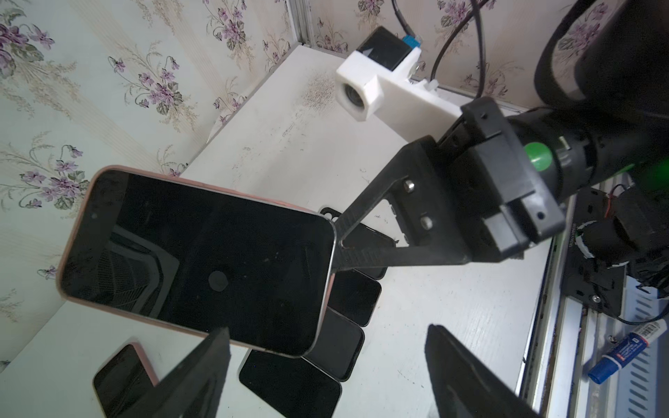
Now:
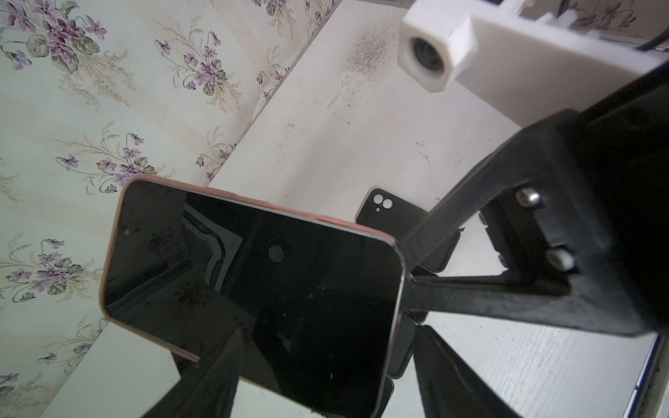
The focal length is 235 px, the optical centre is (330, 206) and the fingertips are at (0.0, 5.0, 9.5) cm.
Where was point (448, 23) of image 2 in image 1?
[364, 77]
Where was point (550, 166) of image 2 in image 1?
[418, 170]
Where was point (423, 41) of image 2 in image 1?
[350, 86]
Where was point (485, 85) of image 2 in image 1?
[392, 119]
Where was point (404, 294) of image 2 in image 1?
[336, 255]
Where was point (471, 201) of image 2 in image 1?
[378, 189]
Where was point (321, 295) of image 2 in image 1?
[275, 259]
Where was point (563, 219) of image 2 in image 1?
[425, 197]
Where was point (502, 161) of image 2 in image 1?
[394, 164]
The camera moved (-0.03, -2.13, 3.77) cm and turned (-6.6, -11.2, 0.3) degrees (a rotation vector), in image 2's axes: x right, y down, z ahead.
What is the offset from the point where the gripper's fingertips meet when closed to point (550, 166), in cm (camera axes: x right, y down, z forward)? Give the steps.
Match in image 1: (418, 170)
Lens distortion: small
Corrected for the turn = (418, 170) rotated by (6.6, 11.2, -0.3) degrees = (478, 136)
Shift in x = 478 - 550 = -72 px
Pixels from centre = 478 - 330 = 148 px
Depth = (focal length * move right - pixels from centre * move ahead) / shift = (235 * (-0.03) - 148 * 3.77) / (-72) = (-7.05 - 557.96) / (-72) = -565.01 / (-72) = 7.8 cm
Right of the camera = (x - centre x) * depth / focal length = (550 - 330) * 7.8 / 235 = 7.3 cm
Down from the camera = (y - centre y) * depth / focal length = (166 - 206) * 7.8 / 235 = -1.3 cm
Offset = (right, down, depth) - fingertips = (7.3, -1.3, 7.8) - (0.0, 5.0, 9.5) = (7.3, -6.3, -1.7) cm
Between the fingers? no
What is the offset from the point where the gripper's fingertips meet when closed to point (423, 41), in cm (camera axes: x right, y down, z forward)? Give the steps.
Match in image 1: (350, 86)
Lens distortion: small
Corrected for the turn = (350, 86) rotated by (6.6, 11.2, -0.3) degrees = (400, 44)
Shift in x = 400 - 423 = -23 px
Pixels from centre = 400 - 330 = 70 px
Depth = (focal length * move right - pixels from centre * move ahead) / shift = (235 * (-0.03) - 70 * 3.77) / (-23) = (-7.05 - 263.9) / (-23) = -270.95 / (-23) = 11.8 cm
Right of the camera ≈ 4.7 cm
Down from the camera ≈ -7.8 cm
Offset = (right, down, depth) - fingertips = (4.7, -7.8, 11.8) - (0.0, 5.0, 9.5) = (4.7, -12.8, 2.3) cm
Between the fingers? no
